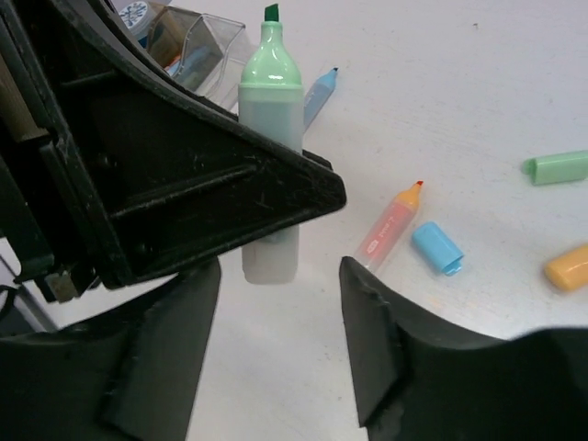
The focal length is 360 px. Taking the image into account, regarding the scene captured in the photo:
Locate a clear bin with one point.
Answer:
(203, 39)

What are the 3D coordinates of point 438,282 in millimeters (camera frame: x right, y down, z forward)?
(119, 46, 294)

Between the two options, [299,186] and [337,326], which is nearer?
[299,186]

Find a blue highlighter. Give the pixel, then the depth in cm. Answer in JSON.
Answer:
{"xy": [317, 93], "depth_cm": 40.5}

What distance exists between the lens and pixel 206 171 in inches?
4.73

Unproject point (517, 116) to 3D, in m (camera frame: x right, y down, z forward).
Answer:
(0.205, -0.101, 0.327)

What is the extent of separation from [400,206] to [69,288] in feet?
0.887

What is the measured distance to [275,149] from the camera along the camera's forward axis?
121 mm

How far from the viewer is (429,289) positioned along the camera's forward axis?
295mm

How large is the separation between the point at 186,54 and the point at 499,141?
1.252ft

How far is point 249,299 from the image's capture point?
0.347m

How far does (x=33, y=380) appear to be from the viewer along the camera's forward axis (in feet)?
0.159

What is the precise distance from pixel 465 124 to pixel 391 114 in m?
0.073

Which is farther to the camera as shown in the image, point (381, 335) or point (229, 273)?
point (229, 273)

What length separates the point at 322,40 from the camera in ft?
1.491

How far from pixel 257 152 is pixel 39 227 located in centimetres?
6.8

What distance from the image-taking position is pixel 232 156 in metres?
0.120

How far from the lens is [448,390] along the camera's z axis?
5.3 centimetres

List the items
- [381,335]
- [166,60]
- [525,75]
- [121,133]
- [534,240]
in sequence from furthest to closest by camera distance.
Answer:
1. [166,60]
2. [525,75]
3. [534,240]
4. [121,133]
5. [381,335]
